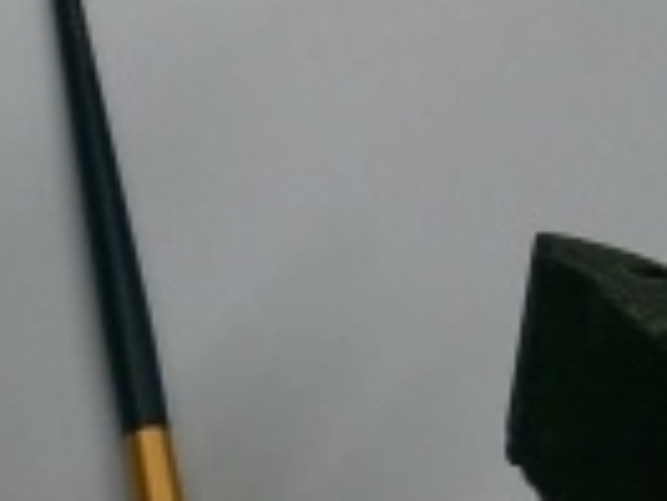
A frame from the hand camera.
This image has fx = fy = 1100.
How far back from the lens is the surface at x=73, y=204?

Roughly 19.1 centimeters.

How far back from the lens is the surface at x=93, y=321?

Roughly 18.0 centimeters.

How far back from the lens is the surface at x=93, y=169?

Roughly 19.1 centimeters.

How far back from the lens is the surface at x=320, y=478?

Roughly 17.8 centimeters.

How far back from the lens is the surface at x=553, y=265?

Roughly 10.0 centimeters.

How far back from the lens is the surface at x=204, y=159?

Roughly 20.3 centimeters.

